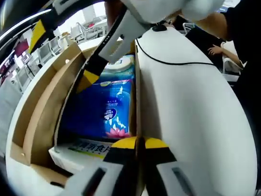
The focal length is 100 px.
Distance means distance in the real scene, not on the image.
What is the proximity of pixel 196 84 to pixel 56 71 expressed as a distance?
0.449m

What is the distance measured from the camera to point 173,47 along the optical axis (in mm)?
338

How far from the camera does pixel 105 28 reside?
5.804ft

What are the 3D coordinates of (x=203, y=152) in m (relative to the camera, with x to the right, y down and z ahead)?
(0.119, 0.093, 0.117)

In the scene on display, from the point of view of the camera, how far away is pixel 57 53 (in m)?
2.418

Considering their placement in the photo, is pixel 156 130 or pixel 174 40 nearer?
pixel 156 130

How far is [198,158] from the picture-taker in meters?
0.114

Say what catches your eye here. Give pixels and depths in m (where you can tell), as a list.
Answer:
- shoe box [39,116]
- blue pack [104,111]: 0.138 m

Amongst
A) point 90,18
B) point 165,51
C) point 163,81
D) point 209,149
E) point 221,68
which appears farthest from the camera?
point 90,18

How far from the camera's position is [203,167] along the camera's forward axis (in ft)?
0.334

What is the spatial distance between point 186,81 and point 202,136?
0.139 meters

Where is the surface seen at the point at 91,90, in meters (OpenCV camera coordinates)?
(-0.067, -0.012, 0.164)

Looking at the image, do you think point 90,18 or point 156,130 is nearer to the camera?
point 156,130

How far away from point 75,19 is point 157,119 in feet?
16.902

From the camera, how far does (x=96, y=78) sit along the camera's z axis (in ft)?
0.420

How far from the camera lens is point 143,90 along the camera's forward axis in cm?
22.6

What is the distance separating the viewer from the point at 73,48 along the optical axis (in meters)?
0.246

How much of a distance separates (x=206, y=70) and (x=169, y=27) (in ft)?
1.784
